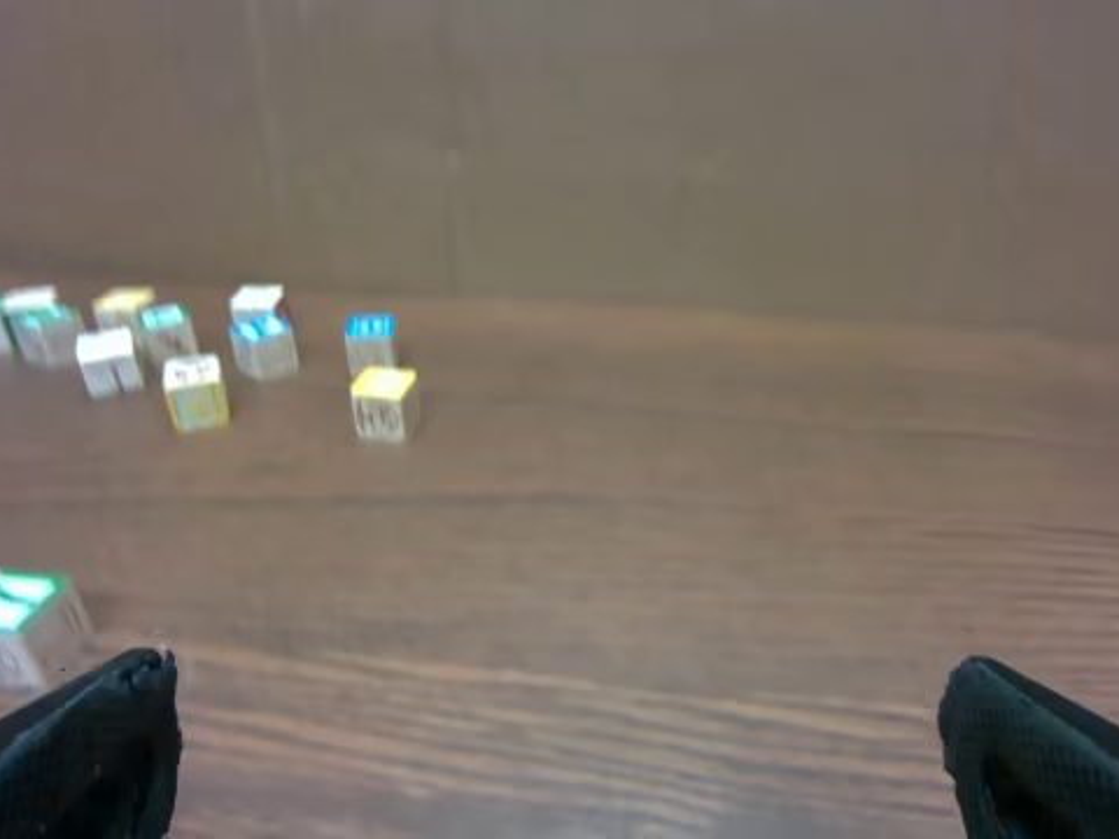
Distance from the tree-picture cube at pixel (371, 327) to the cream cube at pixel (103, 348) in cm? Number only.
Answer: 16.3
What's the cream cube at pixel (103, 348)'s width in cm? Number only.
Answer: 3.2
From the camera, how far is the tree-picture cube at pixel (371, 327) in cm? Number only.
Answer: 49.0
